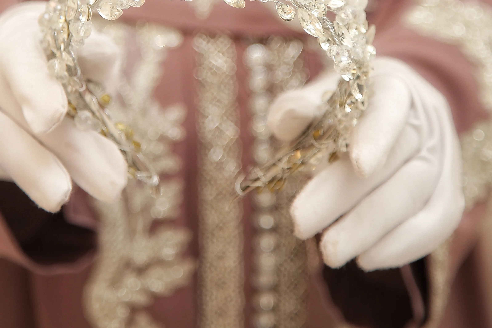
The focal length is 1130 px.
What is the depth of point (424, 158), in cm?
54.6
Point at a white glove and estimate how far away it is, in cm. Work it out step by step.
Position in the image: (380, 172)
Endpoints: (377, 59), (384, 268)
Size in pixels = sqrt((384 - 377)^2 + (268 - 59)^2) = 209 px
Real size: about 9.8 cm
Depth = focal length * real size / size in pixels = 1130 * 9.8 / 209 = 53.0 cm
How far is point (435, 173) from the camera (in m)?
0.547
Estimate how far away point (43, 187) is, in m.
0.519
